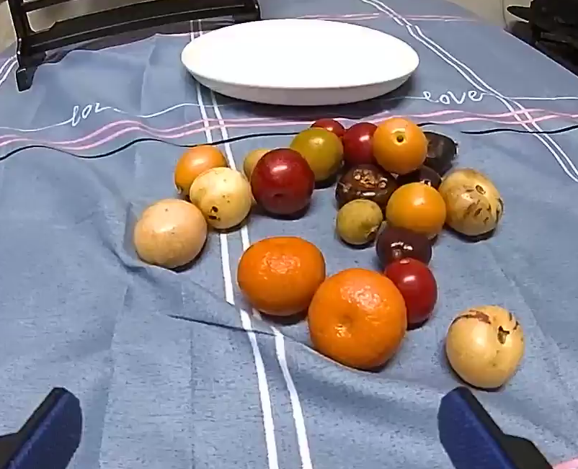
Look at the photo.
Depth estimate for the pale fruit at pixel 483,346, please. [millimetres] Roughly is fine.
183 mm

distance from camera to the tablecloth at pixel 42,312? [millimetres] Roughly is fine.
224 mm

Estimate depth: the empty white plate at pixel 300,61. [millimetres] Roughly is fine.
493 mm

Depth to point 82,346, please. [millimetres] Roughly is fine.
208 mm

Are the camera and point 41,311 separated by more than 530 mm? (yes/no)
no

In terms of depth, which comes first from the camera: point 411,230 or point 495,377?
point 495,377

